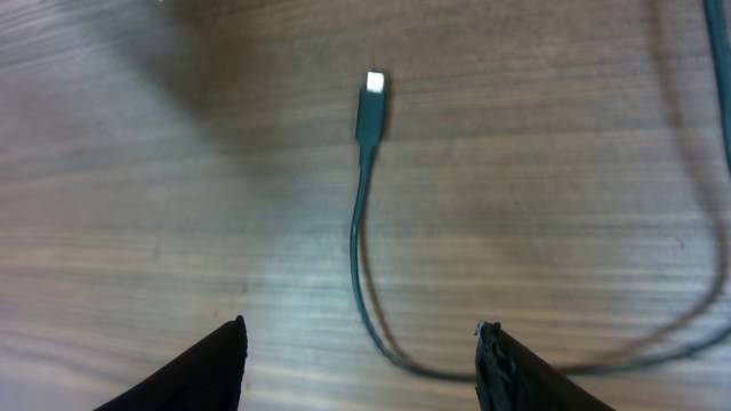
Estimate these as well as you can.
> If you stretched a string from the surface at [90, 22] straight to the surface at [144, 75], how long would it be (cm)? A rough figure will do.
4 centimeters
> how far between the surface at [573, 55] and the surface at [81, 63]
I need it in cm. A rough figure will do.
24 centimeters
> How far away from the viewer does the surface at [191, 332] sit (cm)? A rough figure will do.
25 centimeters
